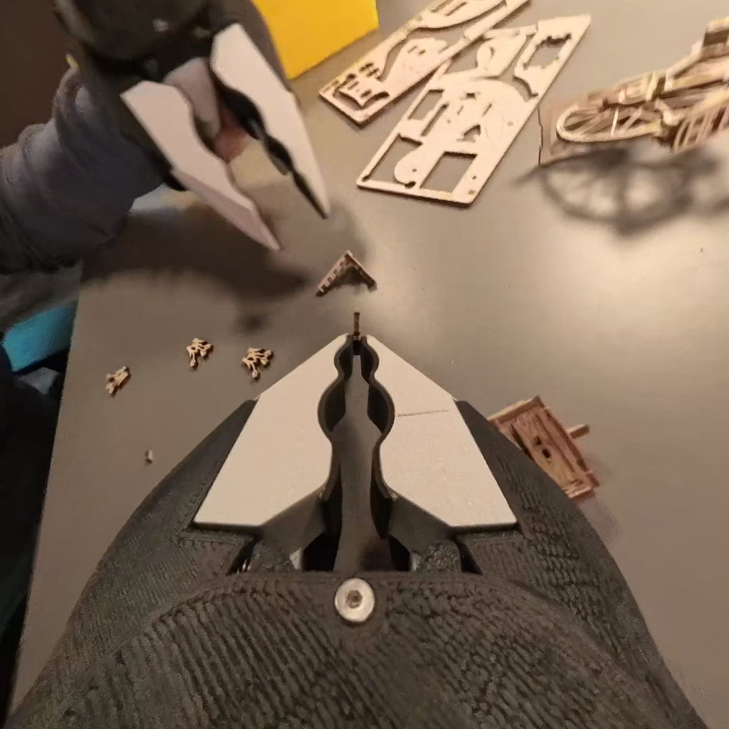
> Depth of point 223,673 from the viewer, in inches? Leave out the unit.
1.7
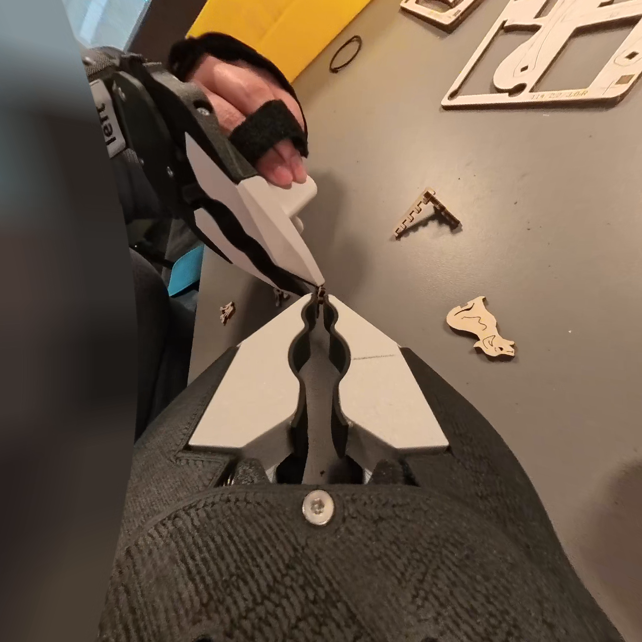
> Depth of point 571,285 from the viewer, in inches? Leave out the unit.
4.2
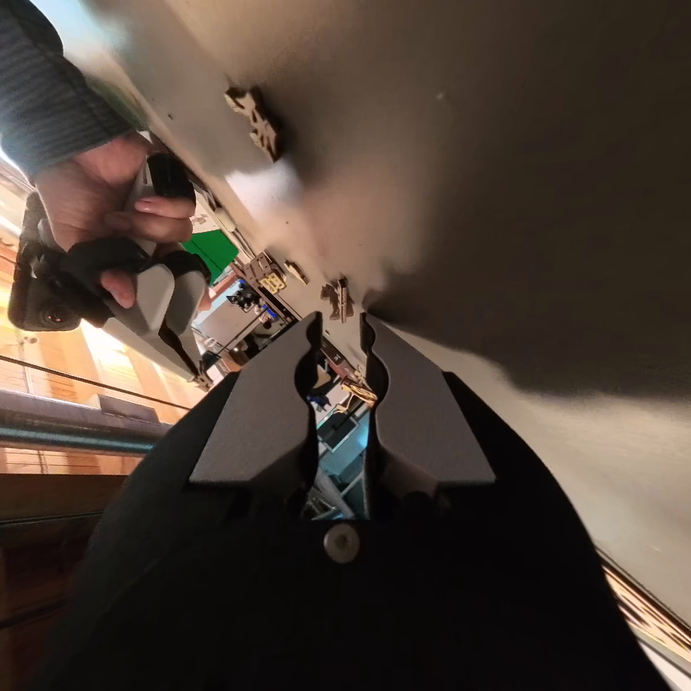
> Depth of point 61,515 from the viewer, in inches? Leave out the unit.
94.7
